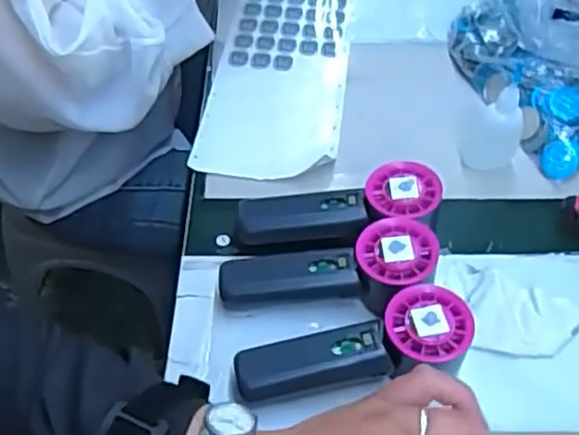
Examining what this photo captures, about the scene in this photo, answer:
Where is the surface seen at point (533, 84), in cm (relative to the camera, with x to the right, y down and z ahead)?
(22.9, -12.5, 60.7)

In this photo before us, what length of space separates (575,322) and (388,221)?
158mm

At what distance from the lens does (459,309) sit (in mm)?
426

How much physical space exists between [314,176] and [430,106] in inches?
6.13

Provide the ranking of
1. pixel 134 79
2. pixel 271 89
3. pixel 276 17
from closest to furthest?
pixel 134 79 → pixel 271 89 → pixel 276 17

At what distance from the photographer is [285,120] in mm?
610

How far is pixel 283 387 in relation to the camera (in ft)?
1.376

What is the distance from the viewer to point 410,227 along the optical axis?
467 mm

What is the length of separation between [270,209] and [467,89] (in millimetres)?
267

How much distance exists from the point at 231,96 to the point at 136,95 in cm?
9.7

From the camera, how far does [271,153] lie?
22.80 inches

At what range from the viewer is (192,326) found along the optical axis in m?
0.479

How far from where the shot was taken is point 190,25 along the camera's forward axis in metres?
0.615

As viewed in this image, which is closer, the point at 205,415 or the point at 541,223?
the point at 205,415

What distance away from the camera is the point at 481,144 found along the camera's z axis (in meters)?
0.599

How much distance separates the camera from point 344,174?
1.866ft

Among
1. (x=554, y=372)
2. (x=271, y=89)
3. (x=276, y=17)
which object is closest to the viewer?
(x=554, y=372)

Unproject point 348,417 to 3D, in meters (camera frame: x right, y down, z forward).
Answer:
(0.030, 0.100, 0.321)

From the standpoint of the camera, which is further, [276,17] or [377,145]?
[276,17]

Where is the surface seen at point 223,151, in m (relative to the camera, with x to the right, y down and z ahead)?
(-0.059, -0.058, 0.579)

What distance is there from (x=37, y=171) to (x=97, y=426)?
0.464 metres

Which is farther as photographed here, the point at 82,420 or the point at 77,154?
the point at 77,154

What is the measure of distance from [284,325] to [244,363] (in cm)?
5.9
